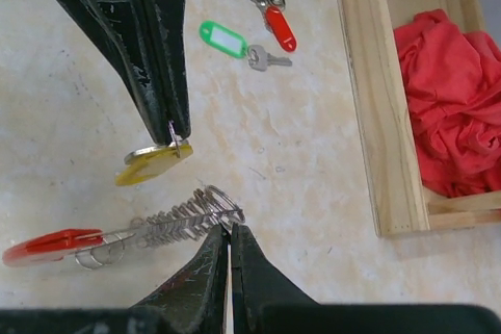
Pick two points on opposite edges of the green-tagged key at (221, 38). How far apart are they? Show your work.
Real size ≈ 4.9 cm
Endpoints: (199, 27), (247, 51)
Size in the image = √((247 − 199)² + (51 − 27)²) = 54 px
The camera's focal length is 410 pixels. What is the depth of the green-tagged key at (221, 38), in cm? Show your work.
Distance = focal length × real size / size in the image = 410 × 4.9 / 54 = 37.2 cm
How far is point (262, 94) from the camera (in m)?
0.379
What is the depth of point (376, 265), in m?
0.416
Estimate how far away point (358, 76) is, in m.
0.446
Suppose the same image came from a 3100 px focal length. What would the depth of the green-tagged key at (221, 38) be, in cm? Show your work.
Distance = focal length × real size / size in the image = 3100 × 4.9 / 54 = 281.3 cm
